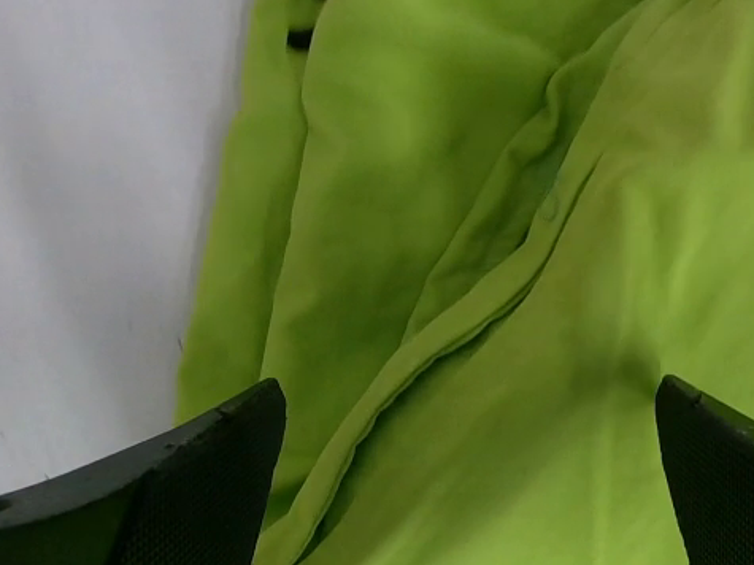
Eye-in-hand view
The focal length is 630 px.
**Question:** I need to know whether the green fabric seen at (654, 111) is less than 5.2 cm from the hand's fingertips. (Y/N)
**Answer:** N.

